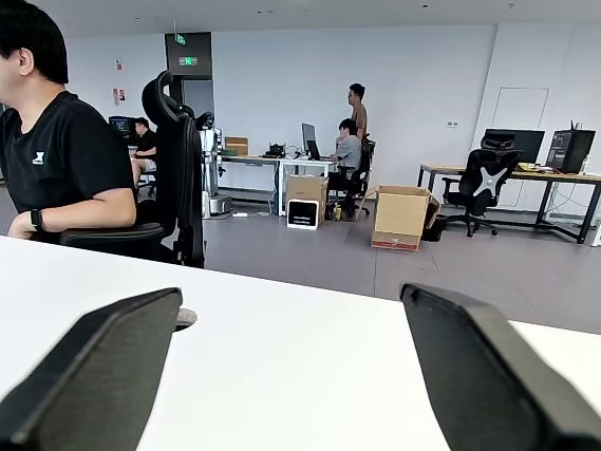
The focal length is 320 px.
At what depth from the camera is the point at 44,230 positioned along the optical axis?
79.9 cm

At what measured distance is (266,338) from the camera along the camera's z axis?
0.974 feet

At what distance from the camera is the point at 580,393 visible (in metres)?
0.049

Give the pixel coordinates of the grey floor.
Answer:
(283, 254)

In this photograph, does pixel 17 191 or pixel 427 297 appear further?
pixel 17 191

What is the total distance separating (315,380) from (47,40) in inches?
41.17

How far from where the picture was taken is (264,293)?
14.88 inches

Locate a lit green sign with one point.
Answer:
[188, 60]

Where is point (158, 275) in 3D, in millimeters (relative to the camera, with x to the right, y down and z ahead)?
(-189, 67, 427)

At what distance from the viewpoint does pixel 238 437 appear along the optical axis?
0.197m

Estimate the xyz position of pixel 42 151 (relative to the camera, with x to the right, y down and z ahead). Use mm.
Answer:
(-647, -184, 829)

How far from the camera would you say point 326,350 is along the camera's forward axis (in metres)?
0.282

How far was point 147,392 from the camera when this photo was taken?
77 millimetres

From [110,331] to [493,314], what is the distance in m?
0.079

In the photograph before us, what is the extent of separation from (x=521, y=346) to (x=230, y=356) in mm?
255

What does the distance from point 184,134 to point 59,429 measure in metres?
0.975

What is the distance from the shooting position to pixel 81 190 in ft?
2.752

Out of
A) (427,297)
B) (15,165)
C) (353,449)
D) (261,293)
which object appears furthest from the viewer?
(15,165)

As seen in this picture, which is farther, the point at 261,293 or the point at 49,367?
the point at 261,293
